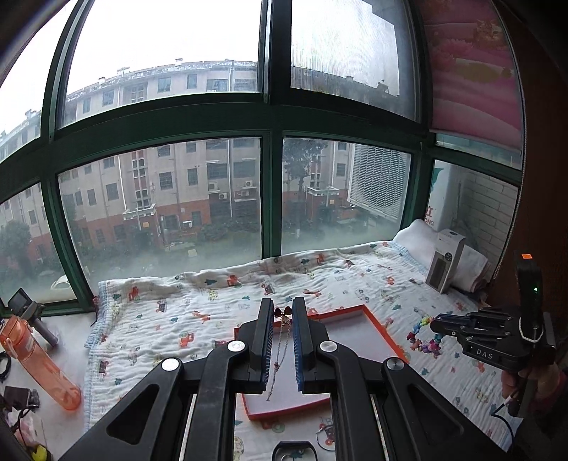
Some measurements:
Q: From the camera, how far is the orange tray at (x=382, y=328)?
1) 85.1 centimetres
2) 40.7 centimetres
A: 2
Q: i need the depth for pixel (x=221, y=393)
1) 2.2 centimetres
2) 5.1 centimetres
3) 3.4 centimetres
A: 2
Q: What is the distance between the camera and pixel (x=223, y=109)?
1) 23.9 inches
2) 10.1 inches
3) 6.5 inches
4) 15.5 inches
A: 4
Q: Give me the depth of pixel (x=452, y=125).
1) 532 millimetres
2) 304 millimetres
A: 1
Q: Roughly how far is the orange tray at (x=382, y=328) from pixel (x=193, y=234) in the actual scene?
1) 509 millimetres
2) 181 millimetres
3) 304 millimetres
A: 1
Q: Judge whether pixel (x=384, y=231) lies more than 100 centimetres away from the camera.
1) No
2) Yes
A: 1
